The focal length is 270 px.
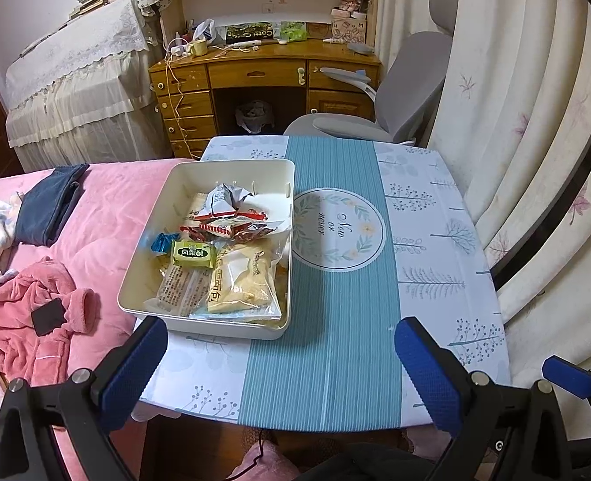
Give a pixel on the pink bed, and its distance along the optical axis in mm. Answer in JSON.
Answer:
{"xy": [112, 216], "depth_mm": 702}

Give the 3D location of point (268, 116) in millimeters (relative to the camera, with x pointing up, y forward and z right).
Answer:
(818, 1661, -171)

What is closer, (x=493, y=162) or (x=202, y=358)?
(x=202, y=358)

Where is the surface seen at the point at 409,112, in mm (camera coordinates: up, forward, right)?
(389, 713, 354)

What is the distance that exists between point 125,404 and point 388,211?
21.37 inches

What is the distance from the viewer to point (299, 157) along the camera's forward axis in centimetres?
63.8

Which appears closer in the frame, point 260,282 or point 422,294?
point 260,282

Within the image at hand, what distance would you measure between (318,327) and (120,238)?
1.976 ft

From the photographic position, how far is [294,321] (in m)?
0.392

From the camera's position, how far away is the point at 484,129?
1.590ft

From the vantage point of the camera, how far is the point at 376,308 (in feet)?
1.341

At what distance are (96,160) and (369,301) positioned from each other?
182.4 centimetres

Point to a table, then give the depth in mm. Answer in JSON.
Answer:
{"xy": [342, 323], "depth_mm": 392}

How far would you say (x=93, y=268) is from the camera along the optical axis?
58.5 cm

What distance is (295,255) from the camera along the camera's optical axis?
468mm

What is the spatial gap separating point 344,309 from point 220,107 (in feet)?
4.488

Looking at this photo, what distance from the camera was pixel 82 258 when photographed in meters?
0.604

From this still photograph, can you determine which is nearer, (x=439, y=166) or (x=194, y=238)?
(x=194, y=238)

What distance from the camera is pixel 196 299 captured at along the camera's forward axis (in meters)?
0.365
